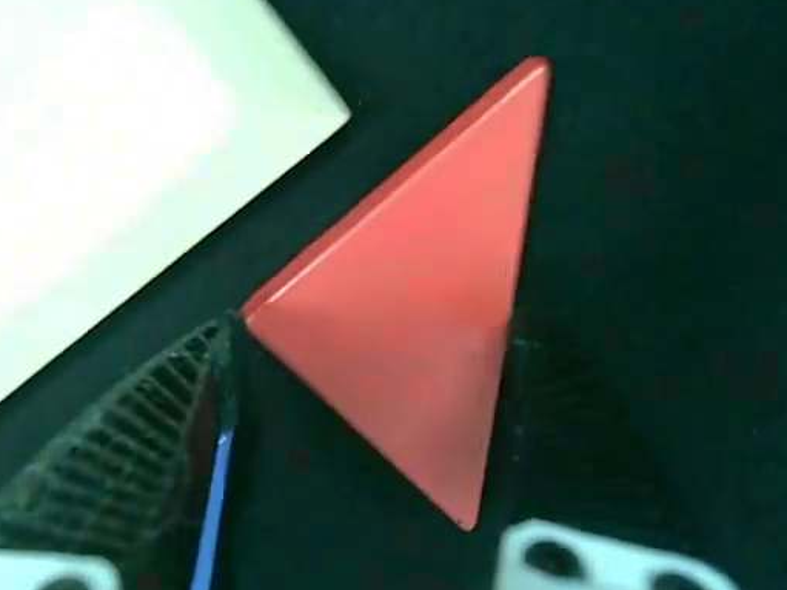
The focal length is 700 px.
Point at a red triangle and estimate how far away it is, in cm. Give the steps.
Position in the image: (390, 315)
Endpoints: (295, 258), (513, 295)
Size in the image = sqrt((513 - 295)^2 + (295 - 258)^2) = 221 px
Physical size ≈ 4.2 cm
Depth = focal length * physical size / size in the image = 700 * 4.2 / 221 = 13.3 cm
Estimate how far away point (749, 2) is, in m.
0.123
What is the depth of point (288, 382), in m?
0.143
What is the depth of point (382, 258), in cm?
12.9
